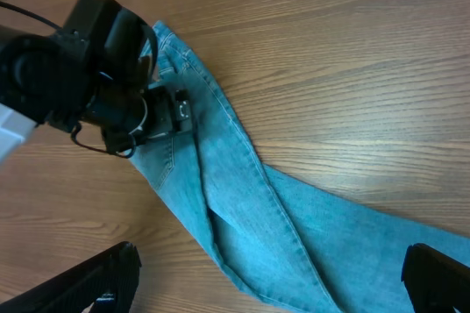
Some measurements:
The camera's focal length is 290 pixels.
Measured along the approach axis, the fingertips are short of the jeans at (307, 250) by 27.0 cm.
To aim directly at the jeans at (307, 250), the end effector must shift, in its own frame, down.
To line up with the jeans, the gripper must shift right.
